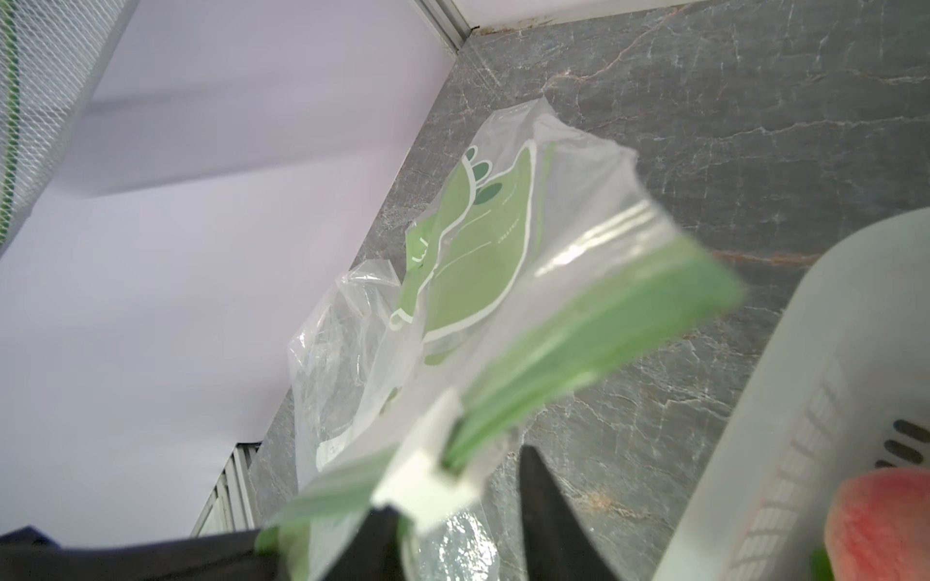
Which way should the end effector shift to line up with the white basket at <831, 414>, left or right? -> Right
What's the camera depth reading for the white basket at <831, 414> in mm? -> 123 mm
